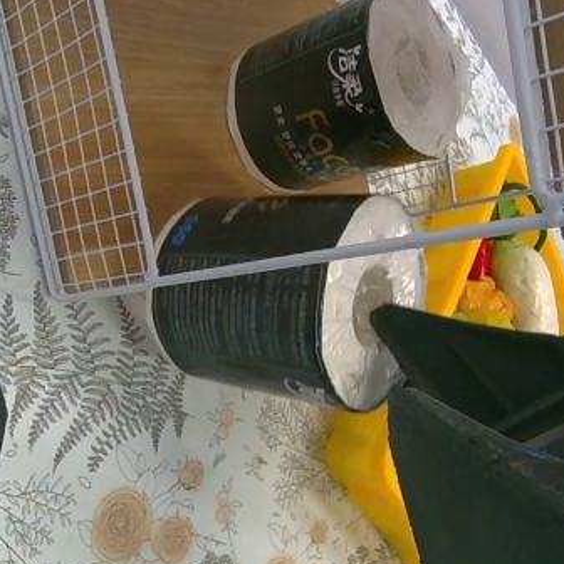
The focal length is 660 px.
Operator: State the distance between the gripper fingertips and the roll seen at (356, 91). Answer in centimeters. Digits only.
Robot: 25.7
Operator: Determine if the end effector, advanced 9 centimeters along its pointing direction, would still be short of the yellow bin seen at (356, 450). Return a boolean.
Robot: True
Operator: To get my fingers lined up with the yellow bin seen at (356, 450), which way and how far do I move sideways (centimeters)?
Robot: right: 11.0
